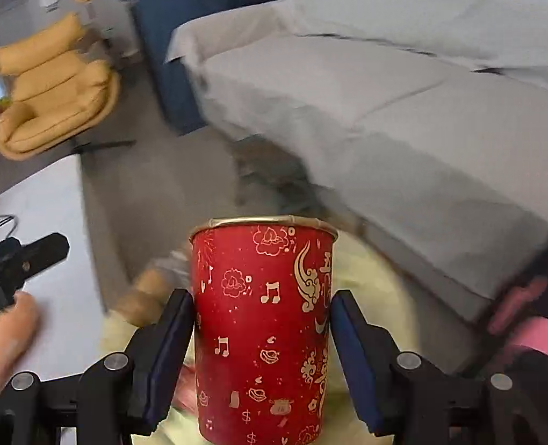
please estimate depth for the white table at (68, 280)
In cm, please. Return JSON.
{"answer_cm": 47.0}
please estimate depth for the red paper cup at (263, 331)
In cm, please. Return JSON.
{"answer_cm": 9.6}
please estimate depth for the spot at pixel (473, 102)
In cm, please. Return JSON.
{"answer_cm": 65.7}
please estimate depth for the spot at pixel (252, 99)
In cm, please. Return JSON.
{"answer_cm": 107.7}
